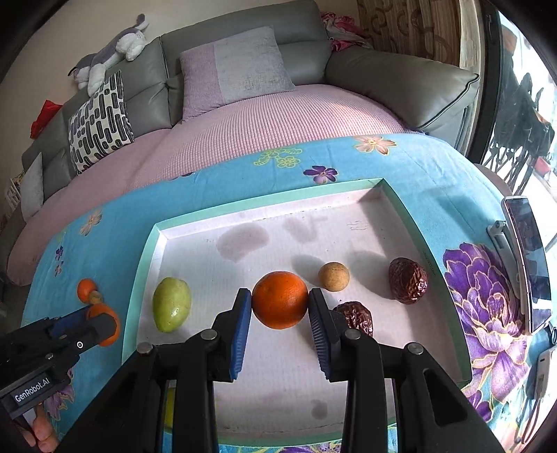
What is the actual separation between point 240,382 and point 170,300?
0.09 m

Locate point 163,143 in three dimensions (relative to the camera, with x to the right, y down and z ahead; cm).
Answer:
(-35.0, -29.6, 53.9)

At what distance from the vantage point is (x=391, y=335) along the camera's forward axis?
149 millimetres

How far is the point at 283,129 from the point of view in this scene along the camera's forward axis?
0.41m

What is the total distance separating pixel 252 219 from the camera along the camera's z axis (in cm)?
25.4

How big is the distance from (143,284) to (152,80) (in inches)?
41.24

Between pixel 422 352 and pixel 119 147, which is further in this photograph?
pixel 119 147

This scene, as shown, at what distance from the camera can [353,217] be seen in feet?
0.76

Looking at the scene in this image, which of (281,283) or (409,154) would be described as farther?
(409,154)

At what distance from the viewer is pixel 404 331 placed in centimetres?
14.8

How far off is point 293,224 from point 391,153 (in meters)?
0.23

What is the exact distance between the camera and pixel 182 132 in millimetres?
540

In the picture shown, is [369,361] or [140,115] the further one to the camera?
[140,115]

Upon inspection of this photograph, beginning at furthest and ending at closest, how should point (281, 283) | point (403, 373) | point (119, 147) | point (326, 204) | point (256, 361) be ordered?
point (119, 147) > point (326, 204) > point (256, 361) > point (281, 283) > point (403, 373)

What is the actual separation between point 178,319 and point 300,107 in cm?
51.4

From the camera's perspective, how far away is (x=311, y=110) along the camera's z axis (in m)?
0.44

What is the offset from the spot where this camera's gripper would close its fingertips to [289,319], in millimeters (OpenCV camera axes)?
(5, 9, -13)

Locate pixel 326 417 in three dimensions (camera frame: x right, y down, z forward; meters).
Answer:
(0.038, 0.138, 0.120)

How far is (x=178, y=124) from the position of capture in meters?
0.64

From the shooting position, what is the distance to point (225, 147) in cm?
41.8

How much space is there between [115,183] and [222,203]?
18.54 inches

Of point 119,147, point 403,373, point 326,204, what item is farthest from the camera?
point 119,147

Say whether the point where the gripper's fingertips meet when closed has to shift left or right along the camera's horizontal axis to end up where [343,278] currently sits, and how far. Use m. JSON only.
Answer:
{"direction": "right", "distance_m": 0.054}

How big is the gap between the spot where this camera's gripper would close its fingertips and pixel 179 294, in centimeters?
10.3

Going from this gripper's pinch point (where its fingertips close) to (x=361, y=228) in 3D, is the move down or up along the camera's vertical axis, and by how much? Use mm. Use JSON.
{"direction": "up", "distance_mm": 49}

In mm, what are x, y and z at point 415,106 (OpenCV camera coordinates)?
(328, -318, 356)

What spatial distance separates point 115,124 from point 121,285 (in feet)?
2.68
